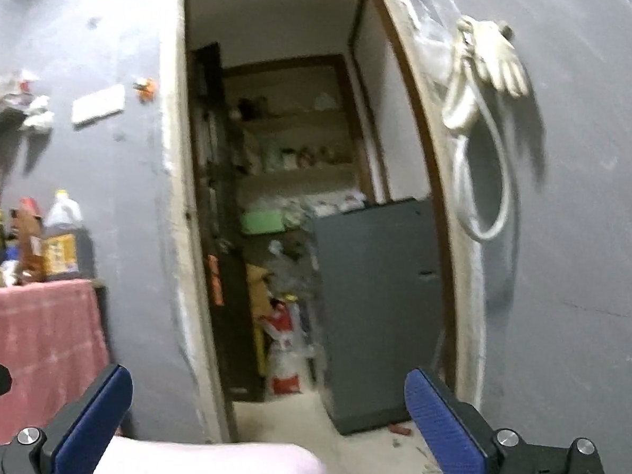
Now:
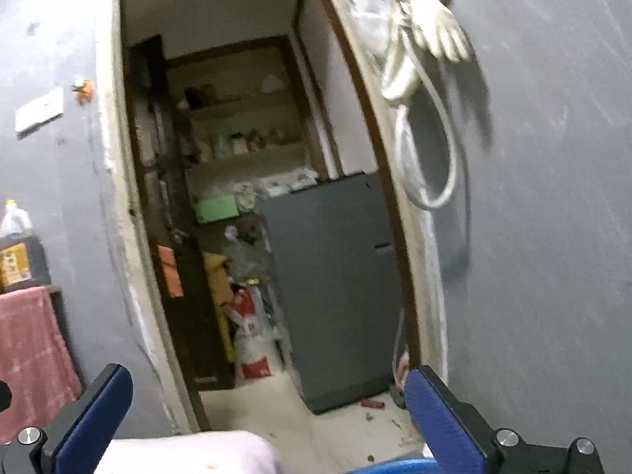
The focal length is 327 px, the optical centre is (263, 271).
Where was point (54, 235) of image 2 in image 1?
[104, 230]
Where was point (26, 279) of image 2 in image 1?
[72, 271]
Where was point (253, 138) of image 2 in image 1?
[304, 155]
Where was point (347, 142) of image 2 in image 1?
[397, 167]
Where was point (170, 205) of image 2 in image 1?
[218, 213]
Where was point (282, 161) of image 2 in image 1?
[329, 180]
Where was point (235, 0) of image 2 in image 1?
[293, 15]
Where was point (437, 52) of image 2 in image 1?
[499, 85]
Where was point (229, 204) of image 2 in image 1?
[275, 218]
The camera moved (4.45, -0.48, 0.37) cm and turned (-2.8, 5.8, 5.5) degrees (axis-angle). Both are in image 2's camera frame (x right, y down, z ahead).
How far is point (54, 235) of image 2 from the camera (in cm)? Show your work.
Match in image 1: (104, 230)
Lens distortion: too large to triangulate
Depth ≈ 73.4 cm
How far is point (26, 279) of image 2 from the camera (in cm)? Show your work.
Match in image 1: (72, 271)
Lens distortion: too large to triangulate
Depth ≈ 65.9 cm
